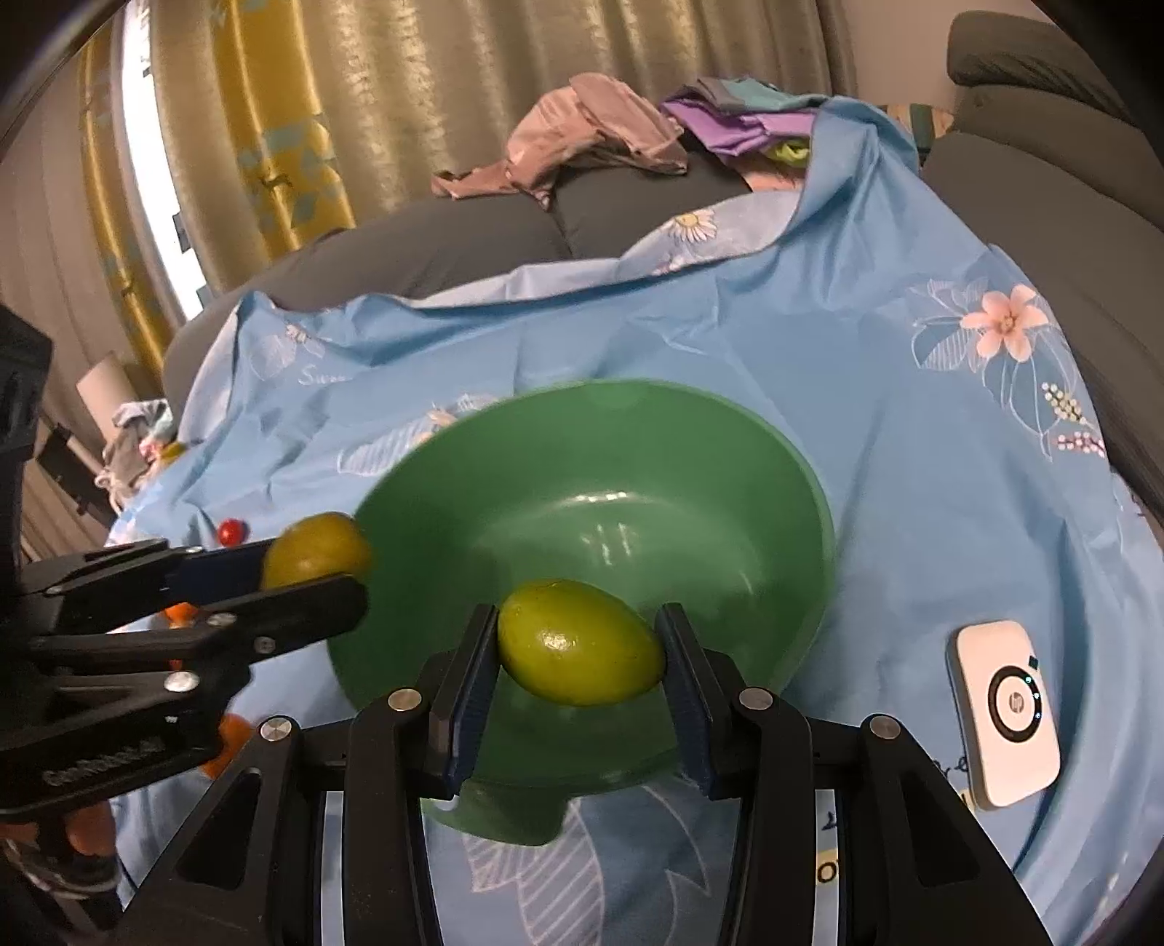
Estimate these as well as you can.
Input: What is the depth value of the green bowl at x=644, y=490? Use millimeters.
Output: approximately 254 mm
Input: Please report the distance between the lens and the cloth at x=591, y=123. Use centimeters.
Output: approximately 43.3 cm
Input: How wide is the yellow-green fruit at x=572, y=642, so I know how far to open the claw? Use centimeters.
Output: approximately 3.9 cm
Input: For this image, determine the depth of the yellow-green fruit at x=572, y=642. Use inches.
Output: approximately 3.8 in
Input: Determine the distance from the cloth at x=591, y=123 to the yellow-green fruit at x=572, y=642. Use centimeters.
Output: approximately 62.1 cm
